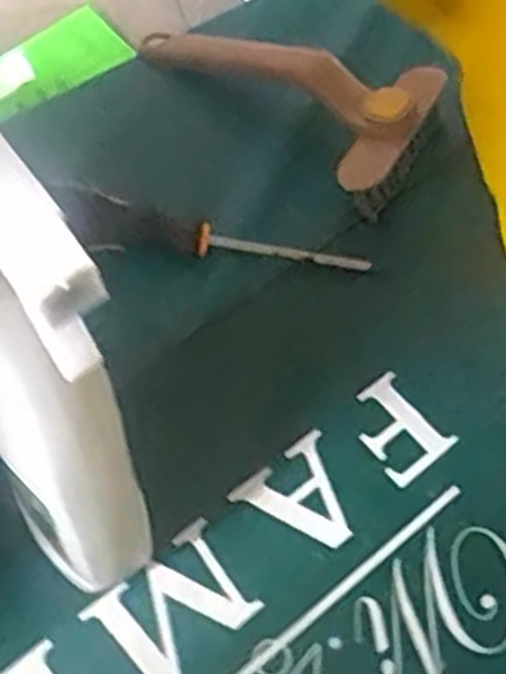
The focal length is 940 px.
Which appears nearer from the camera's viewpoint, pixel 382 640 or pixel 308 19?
pixel 382 640

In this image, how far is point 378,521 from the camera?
43.2 cm

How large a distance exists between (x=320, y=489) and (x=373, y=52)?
270 mm

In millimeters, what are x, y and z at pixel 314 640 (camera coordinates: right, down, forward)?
(26, 128, 406)

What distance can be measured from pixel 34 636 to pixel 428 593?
170 millimetres

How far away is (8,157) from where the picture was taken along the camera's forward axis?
0.197m

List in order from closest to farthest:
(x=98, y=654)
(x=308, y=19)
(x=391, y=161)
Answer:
(x=98, y=654), (x=391, y=161), (x=308, y=19)

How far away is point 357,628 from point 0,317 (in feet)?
0.774

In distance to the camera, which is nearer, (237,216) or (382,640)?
(382,640)

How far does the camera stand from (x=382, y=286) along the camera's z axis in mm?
504

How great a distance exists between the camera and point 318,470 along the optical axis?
0.441m

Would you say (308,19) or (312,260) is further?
(308,19)

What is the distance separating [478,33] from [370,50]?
0.263 metres

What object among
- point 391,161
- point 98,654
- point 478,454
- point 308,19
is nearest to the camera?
point 98,654

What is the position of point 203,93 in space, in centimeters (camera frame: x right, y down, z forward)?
(-3.0, -14.7, 55.6)

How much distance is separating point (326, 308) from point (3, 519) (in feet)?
0.624

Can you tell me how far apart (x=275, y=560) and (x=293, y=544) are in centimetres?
1.1

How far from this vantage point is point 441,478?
444mm

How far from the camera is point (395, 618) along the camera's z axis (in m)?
0.412

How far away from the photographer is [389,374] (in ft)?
1.527

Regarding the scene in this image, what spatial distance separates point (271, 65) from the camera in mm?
521

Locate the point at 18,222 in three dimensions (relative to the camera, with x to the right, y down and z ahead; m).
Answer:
(-0.049, -0.024, 0.192)

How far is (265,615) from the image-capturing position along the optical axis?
1.348 ft
